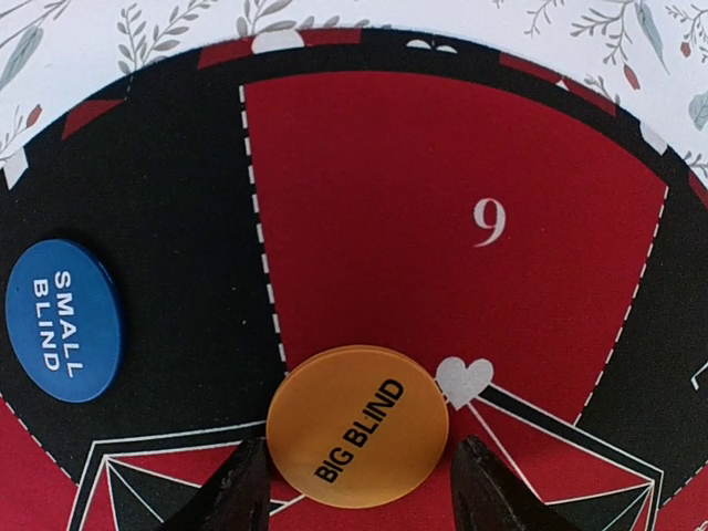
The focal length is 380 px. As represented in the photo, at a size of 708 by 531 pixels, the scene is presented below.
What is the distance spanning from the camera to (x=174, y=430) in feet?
0.30

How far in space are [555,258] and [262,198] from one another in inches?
3.21

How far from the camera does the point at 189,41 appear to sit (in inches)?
3.53

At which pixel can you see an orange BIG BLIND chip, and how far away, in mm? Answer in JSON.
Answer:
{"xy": [357, 426], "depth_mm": 89}

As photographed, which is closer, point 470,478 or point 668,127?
point 470,478

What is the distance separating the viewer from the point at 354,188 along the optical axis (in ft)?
0.30

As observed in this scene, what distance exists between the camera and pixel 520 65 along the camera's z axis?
0.10m

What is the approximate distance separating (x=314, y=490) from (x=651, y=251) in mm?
128

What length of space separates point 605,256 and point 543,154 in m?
0.04

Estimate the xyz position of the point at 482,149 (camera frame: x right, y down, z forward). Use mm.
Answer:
(34, -31, 95)

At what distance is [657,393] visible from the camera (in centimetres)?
10.2

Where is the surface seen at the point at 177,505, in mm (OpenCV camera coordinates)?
(-56, 75, 92)

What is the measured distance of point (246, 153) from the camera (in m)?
0.09

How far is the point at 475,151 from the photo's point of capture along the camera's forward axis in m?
0.09

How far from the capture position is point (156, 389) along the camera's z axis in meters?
0.09

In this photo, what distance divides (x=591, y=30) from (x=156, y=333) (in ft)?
0.56
